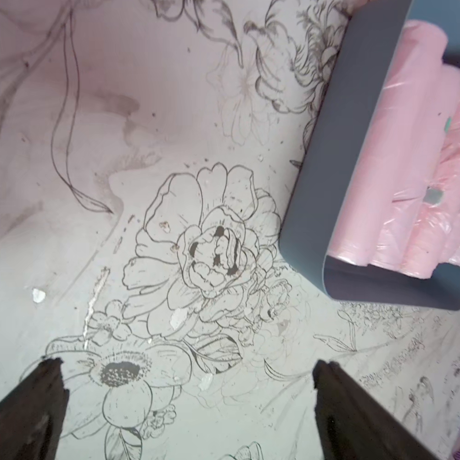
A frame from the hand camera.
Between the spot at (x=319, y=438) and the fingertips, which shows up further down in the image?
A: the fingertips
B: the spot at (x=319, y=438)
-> B
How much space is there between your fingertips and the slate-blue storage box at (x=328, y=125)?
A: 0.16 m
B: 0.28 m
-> A
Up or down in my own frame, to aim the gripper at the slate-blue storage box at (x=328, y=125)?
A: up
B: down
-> A
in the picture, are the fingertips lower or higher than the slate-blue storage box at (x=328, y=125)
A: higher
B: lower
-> B
